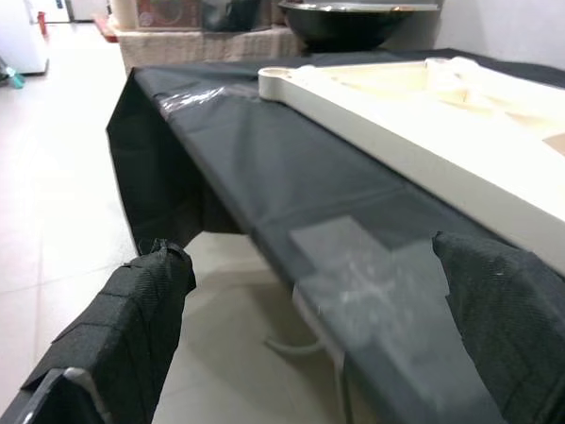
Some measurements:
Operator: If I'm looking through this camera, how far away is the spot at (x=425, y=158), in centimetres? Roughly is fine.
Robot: Roughly 34 centimetres.
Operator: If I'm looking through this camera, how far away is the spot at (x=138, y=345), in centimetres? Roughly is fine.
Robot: Roughly 7 centimetres.
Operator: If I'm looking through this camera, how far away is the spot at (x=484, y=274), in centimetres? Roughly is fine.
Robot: Roughly 8 centimetres.
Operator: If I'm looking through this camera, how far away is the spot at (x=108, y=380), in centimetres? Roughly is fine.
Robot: Roughly 6 centimetres.
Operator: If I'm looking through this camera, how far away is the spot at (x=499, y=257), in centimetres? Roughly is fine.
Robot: Roughly 8 centimetres.
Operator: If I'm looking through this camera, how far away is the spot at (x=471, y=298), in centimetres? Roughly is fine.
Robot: Roughly 9 centimetres.
